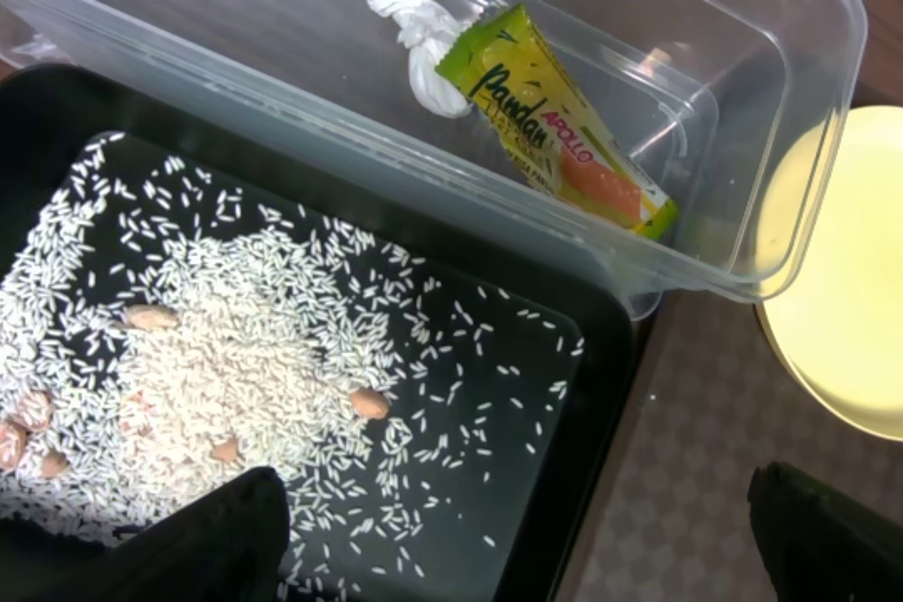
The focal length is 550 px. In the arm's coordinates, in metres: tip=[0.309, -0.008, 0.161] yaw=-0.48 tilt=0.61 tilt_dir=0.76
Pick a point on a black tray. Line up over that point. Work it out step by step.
Black tray: at (477, 535)
Spot straight below the gripper: (433, 412)
Error right in the image ≈ 0.022 m
Error up in the image ≈ -0.058 m
Image right, in the arm's axes = (cos(yaw), sin(yaw)) = (cos(-0.48), sin(-0.48)) = (0.887, -0.462)
Image up, in the arm's axes = (-sin(yaw), cos(yaw)) = (0.462, 0.887)
Move = error right × image right + error up × image up = 0.022 × (0.887, -0.462) + (-0.058) × (0.462, 0.887) = (-0.007, -0.062) m
Goal = tip + move = (0.309, -0.008) + (-0.007, -0.062) = (0.302, -0.070) m
Length of the move = √((-0.007)² + (-0.062)²) = 0.062 m
Already lined up (within 0.02 m)? 0.062 ≥ 0.02, so no
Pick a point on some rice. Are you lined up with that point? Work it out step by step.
Rice: at (196, 385)
Spot straight below the gripper: (433, 412)
Error right in the image ≈ -0.104 m
Error up in the image ≈ 0.012 m
Image right, in the arm's axes = (cos(yaw), sin(yaw)) = (cos(-0.48), sin(-0.48)) = (0.887, -0.462)
Image up, in the arm's axes = (-sin(yaw), cos(yaw)) = (0.462, 0.887)
Move = error right × image right + error up × image up = -0.104 × (0.887, -0.462) + 0.012 × (0.462, 0.887) = (-0.087, 0.059) m
Goal = tip + move = (0.309, -0.008) + (-0.087, 0.059) = (0.222, 0.051) m
Length of the move = √((-0.087)² + 0.059²) = 0.105 m
Lined up (within 0.02 m)? 0.105 ≥ 0.02, so no
